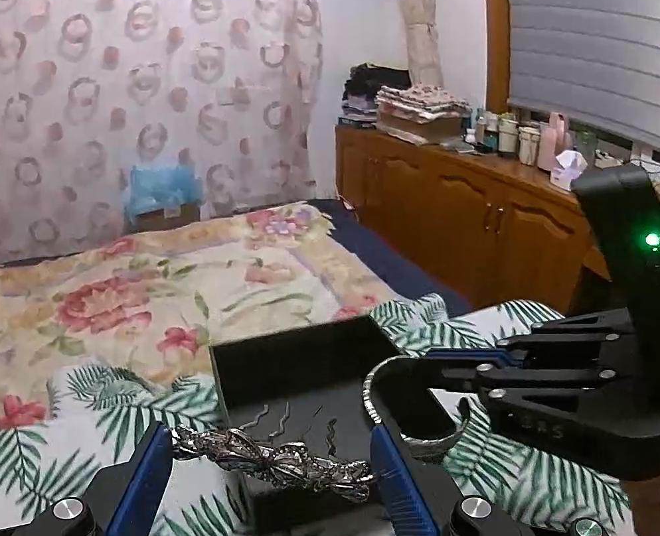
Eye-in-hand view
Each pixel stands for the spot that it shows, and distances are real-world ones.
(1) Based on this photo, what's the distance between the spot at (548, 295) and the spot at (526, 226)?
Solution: About 24.1 centimetres, straight-line.
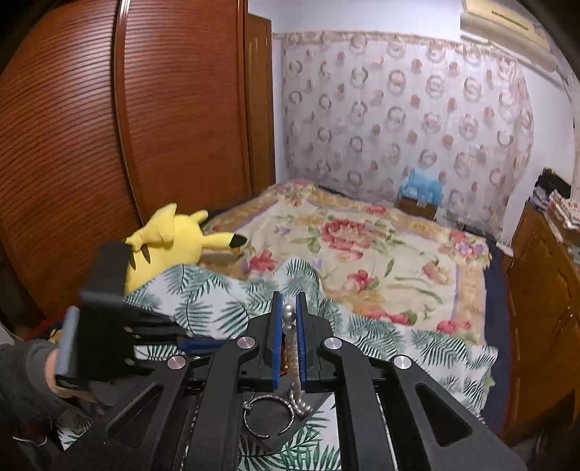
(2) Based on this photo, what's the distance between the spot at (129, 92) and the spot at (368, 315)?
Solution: About 121.3 centimetres, straight-line.
